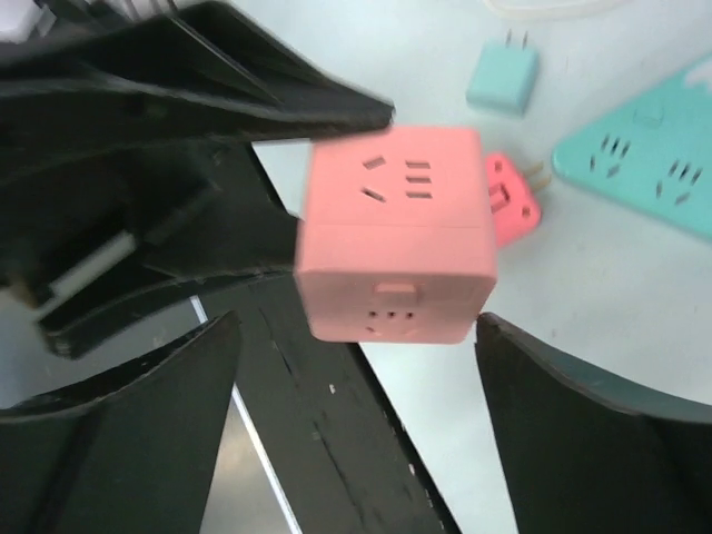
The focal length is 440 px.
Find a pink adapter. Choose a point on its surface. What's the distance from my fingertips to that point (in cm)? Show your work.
Where the fingertips would meet: pixel (357, 319), depth ≈ 14.9 cm
Pink adapter: pixel (396, 250), depth ≈ 12.6 cm
Ahead = object depth - fingertip depth = 12.6 - 14.9 = -2.3 cm
Right of the fingertips ≈ 1.1 cm
Down from the fingertips ≈ -2.2 cm
Total distance = √(ahead² + right² + down²) = √((-2.3)² + 1.1² + (-2.2)²) = 3.4 cm
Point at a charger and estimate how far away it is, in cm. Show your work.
Pixel: (503, 80)
Opposite edges: (478, 64), (534, 82)
Size in the image = √((534 - 478)² + (82 - 64)²) = 59 px
Physical size ≈ 4.3 cm
Depth = focal length · physical size / size in the image = 440 · 4.3 / 59 = 32.1 cm
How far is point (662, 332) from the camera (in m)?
0.28
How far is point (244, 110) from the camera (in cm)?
13.2
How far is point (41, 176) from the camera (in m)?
0.13
